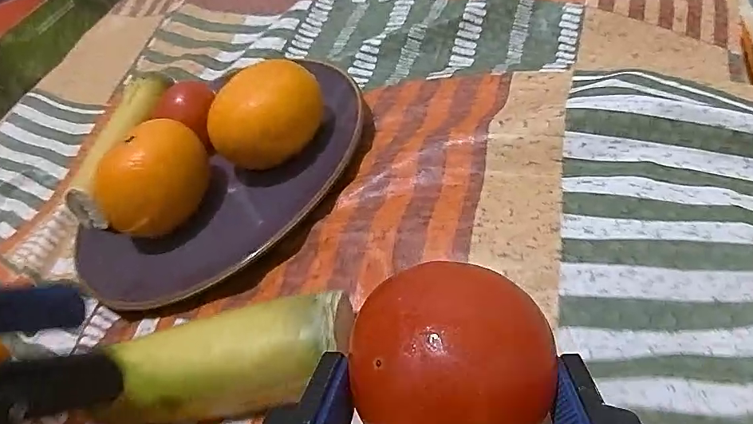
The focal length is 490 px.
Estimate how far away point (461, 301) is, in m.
0.102
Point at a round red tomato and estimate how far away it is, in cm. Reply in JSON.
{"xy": [455, 366], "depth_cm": 9.5}
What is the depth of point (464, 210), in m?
0.200
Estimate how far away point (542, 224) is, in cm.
19.1
